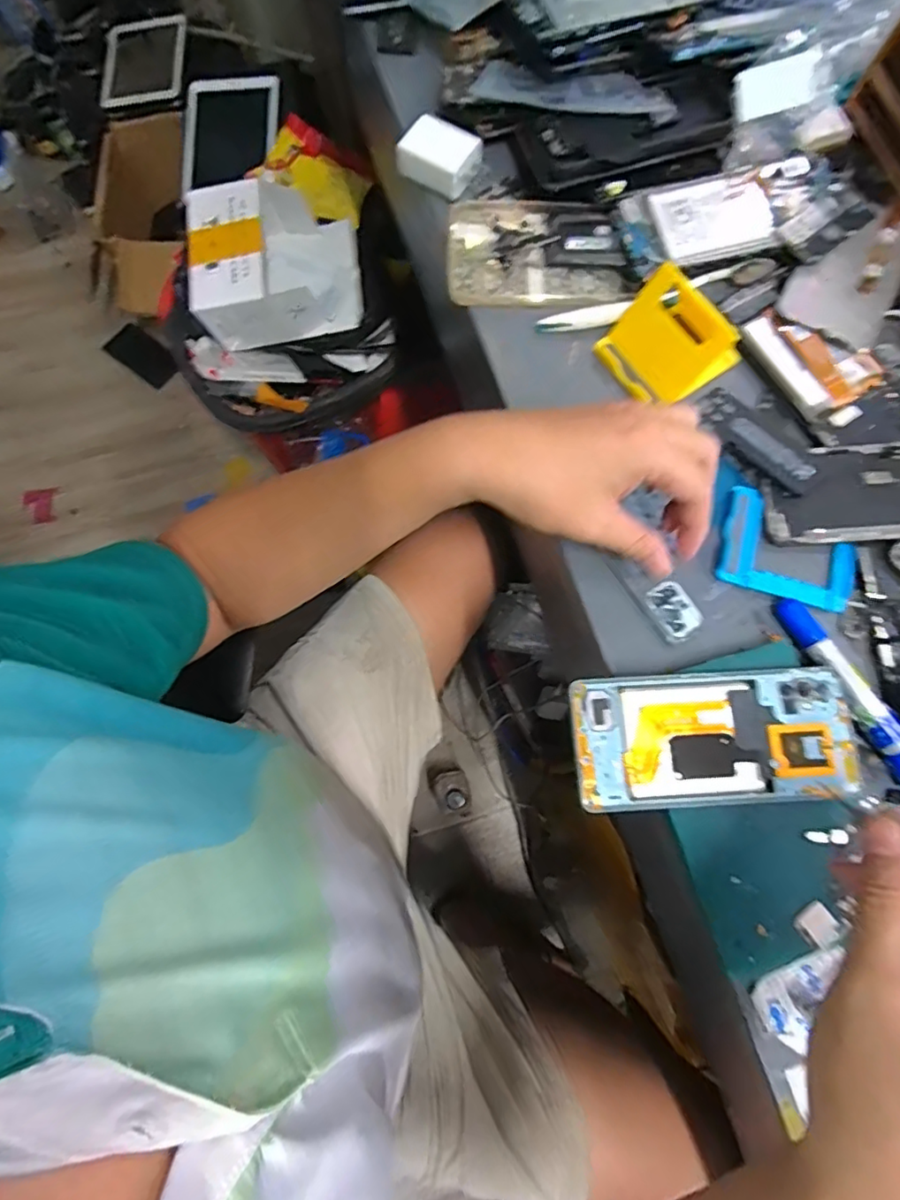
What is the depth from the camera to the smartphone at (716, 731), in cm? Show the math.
Edge pixels: (574, 749), (853, 729)
Physical span parallel to the image plane ~ 16.4 cm
Span in the image = sqrt((853 - 574)**2 + (749 - 729)**2) = 280 px
Focal length ~ 570 px
Distance from the camera = focal length * physical span / span in the image = 570 * 16.4 / 280 = 33.4 cm
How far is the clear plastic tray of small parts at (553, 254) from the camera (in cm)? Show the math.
Edge pixels: (446, 275), (638, 280)
Physical span parallel to the image plane ~ 14.5 cm
Span in the image = sqrt((638 - 446)**2 + (280 - 275)**2) = 192 px
Distance from the camera = focal length * physical span / span in the image = 570 * 14.5 / 192 = 43.0 cm
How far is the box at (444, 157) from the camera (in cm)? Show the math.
Edge pixels: (403, 135), (474, 175)
Physical span parallel to the image plane ~ 6.3 cm
Span in the image = sqrt((474 - 403)**2 + (175 - 135)**2) = 81 px
Distance from the camera = focal length * physical span / span in the image = 570 * 6.3 / 81 = 44.3 cm
